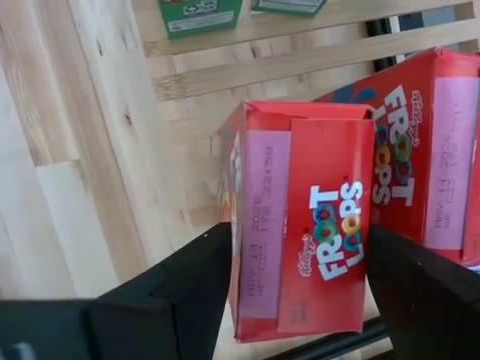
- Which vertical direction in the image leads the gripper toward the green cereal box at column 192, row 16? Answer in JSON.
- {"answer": "up"}
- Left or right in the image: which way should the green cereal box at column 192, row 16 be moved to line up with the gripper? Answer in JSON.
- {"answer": "right"}
